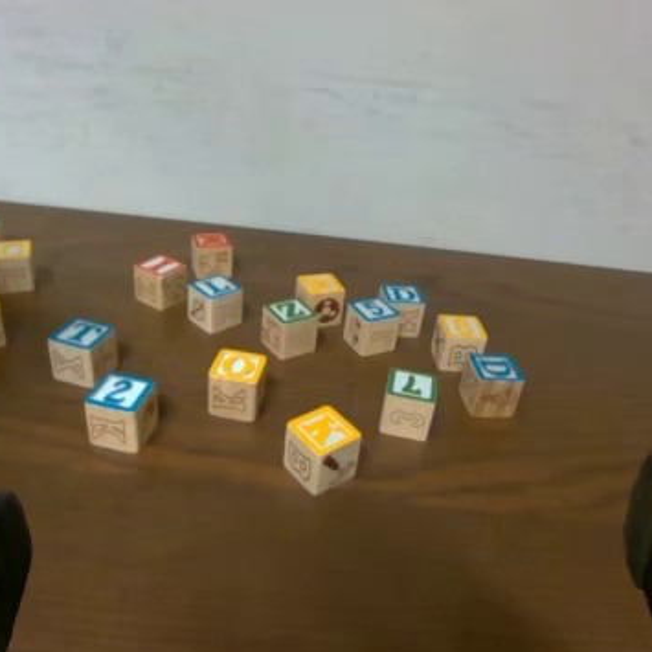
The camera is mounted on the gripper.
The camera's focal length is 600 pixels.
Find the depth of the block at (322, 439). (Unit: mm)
312 mm

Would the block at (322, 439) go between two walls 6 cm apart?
yes

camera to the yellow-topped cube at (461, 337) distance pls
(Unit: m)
0.420 m

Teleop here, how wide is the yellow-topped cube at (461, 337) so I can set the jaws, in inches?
1.5 in

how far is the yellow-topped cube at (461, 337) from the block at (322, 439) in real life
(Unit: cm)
15.5 cm

